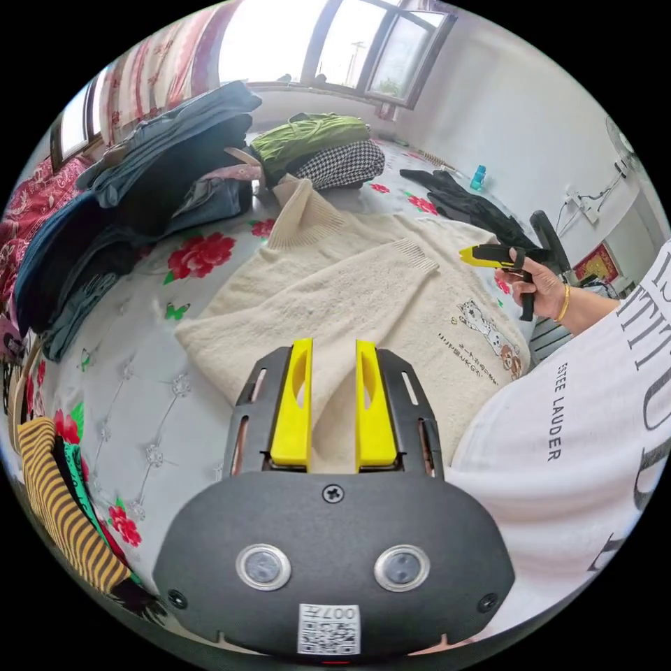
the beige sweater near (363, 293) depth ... 339 millimeters.
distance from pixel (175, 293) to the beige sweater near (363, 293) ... 358 millimeters.
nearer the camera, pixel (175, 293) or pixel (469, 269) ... Pixel (175, 293).
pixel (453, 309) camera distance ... 382 millimeters.
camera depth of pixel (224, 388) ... 211 millimeters.
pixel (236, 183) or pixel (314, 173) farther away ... Pixel (314, 173).
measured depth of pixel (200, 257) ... 332 millimeters.
